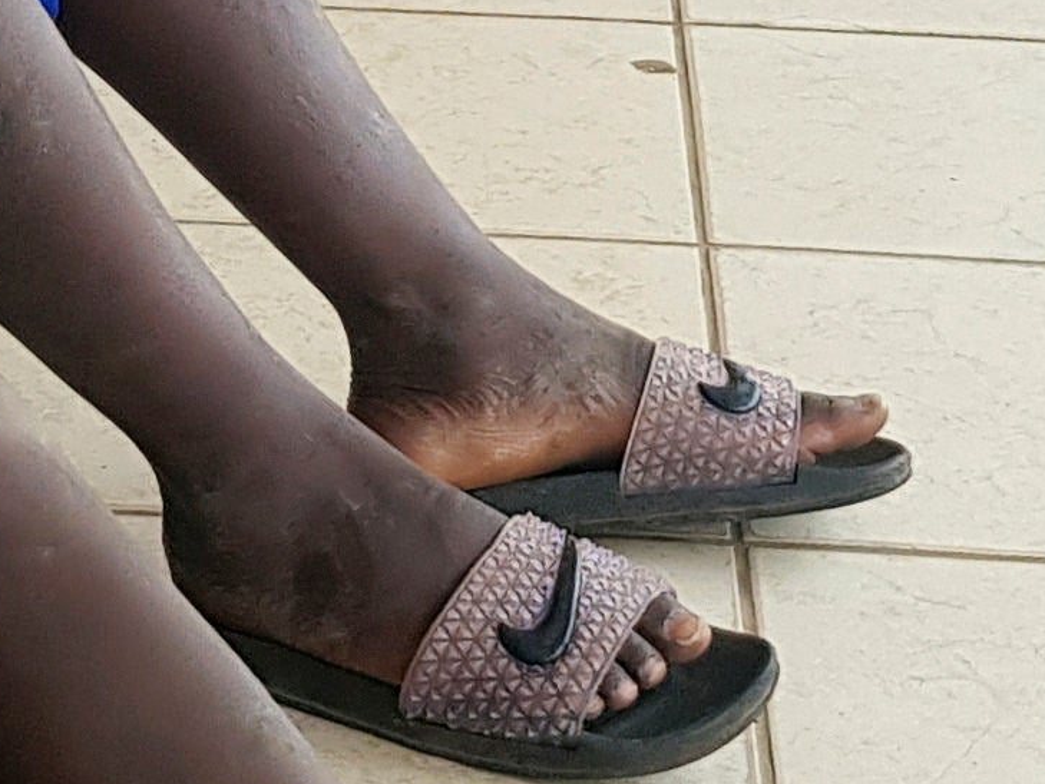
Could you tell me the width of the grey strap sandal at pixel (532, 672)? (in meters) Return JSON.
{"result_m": 0.10}
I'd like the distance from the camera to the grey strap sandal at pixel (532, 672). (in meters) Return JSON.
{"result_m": 1.98}
